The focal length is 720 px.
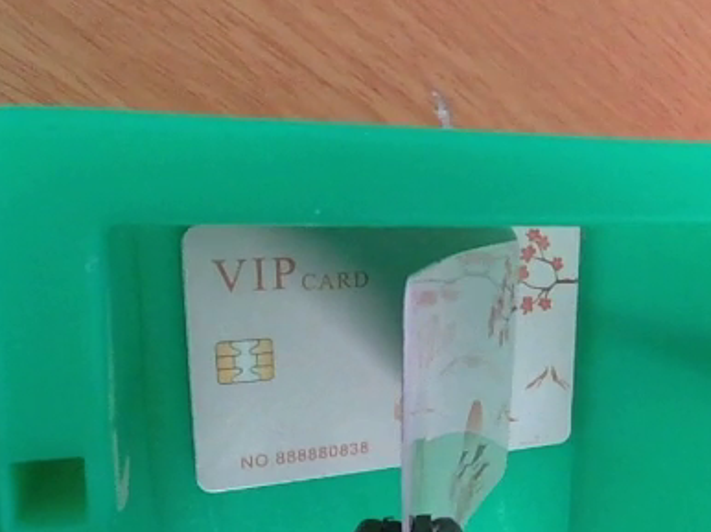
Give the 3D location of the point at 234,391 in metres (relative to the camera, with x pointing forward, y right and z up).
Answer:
(0.147, -0.024, -0.025)

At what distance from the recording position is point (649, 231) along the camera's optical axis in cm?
14.3

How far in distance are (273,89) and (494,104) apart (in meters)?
0.05

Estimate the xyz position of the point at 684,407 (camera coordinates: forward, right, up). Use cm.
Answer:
(13.5, 6.4, -2.8)

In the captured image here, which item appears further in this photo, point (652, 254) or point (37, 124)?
point (652, 254)

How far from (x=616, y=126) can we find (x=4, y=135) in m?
0.14

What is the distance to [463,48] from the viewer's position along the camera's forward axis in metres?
0.16

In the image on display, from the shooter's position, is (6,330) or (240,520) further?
(240,520)

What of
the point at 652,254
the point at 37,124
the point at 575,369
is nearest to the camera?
the point at 37,124

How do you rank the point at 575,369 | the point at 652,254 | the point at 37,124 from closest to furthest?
the point at 37,124 < the point at 652,254 < the point at 575,369

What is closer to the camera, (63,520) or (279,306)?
(63,520)

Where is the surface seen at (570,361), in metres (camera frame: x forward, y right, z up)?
(0.165, 0.050, -0.022)

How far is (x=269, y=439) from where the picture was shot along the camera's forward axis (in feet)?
0.49

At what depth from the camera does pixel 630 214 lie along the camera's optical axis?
0.270ft

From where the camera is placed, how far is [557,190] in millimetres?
79

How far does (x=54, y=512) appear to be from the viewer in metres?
0.07

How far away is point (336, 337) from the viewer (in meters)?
0.15

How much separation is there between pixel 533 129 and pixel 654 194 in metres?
0.08

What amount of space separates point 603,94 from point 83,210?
13.5 centimetres

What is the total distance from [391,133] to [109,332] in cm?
3.3

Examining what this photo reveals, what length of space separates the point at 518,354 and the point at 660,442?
36 millimetres

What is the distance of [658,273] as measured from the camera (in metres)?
0.14

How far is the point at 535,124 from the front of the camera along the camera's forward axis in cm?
16.3
